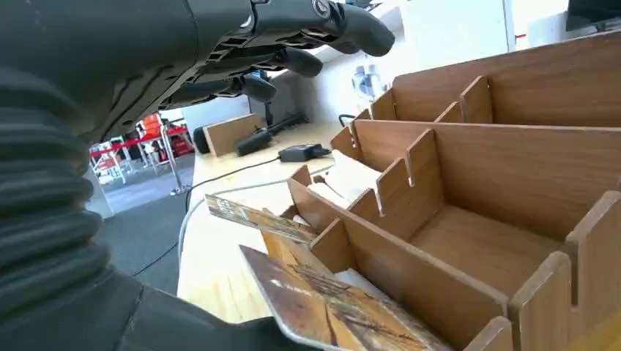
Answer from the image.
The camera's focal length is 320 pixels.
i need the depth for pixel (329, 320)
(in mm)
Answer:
around 83mm
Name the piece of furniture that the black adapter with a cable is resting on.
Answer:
A light wooden table
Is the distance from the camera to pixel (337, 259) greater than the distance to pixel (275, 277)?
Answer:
yep
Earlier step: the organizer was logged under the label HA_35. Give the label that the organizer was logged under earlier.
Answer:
The organizer was logged under the label HA_35.
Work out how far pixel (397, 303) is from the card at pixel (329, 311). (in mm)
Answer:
around 67mm
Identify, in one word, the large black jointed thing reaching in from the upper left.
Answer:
Hand
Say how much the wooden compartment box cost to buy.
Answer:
The photo can't show what the wooden compartment box cost.
